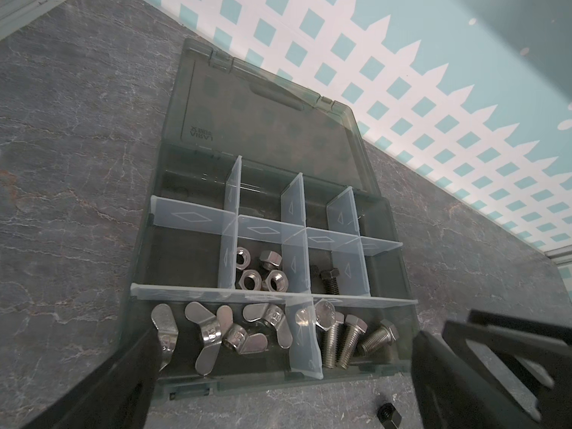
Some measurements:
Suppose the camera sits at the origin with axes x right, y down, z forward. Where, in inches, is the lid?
(-2.5, -4.8, 14.2)
